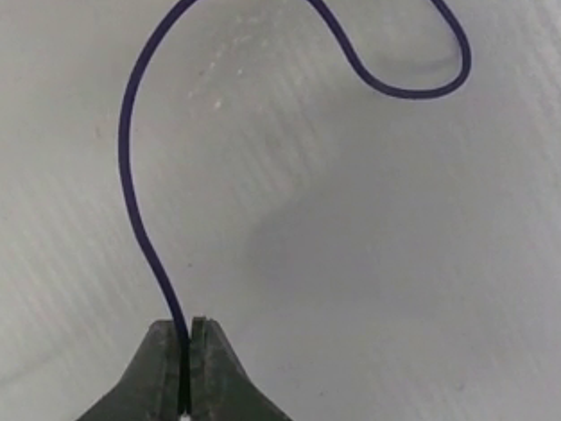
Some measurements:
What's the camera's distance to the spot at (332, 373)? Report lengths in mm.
about 196 mm

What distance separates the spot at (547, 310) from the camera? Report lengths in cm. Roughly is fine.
about 18 cm

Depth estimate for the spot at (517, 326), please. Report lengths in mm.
about 185 mm

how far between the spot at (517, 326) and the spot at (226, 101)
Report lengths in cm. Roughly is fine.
about 9 cm

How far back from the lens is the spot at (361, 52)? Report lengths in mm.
about 178 mm

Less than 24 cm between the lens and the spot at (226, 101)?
yep

